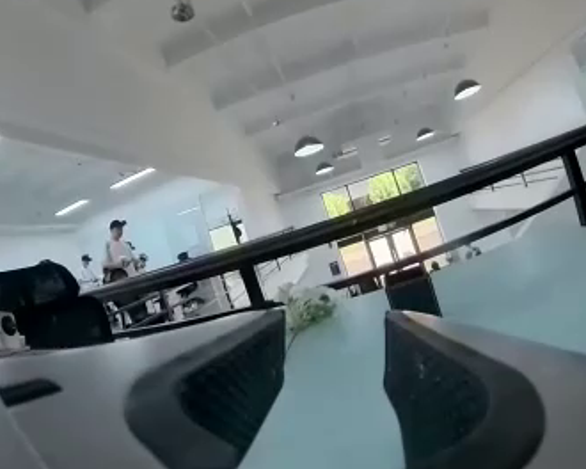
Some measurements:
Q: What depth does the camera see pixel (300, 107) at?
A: 212.2 inches
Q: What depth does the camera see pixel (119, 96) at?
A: 99.1 inches
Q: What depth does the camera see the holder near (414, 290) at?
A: 18.6 inches
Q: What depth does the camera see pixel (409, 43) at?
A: 150.2 inches
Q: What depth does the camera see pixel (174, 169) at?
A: 139.3 inches
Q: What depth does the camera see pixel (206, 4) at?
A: 96.8 inches
